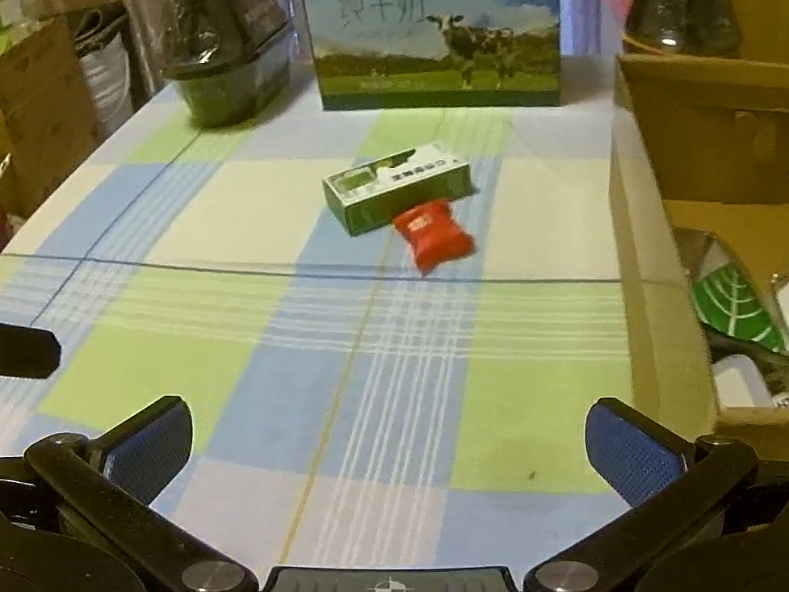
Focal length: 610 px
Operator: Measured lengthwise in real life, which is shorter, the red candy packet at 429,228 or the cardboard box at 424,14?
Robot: red candy packet
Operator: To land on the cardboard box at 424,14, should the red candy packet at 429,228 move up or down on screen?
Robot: up
